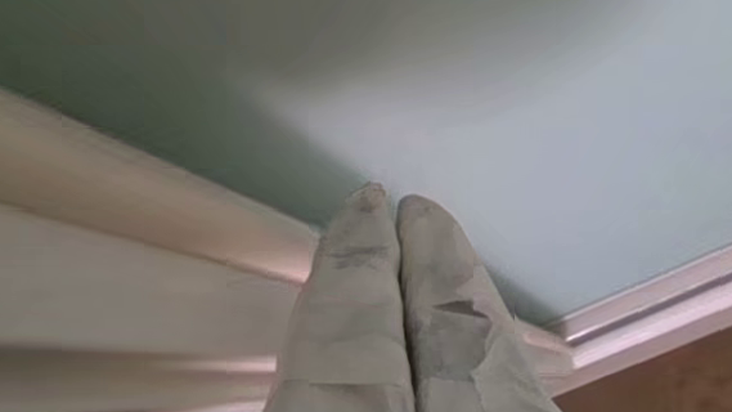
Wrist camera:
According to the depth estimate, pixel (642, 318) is 68.2 cm from the camera.
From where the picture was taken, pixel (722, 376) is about 73.5 cm away.
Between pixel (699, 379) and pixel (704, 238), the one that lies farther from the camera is pixel (699, 379).
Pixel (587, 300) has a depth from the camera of 67.1 cm.
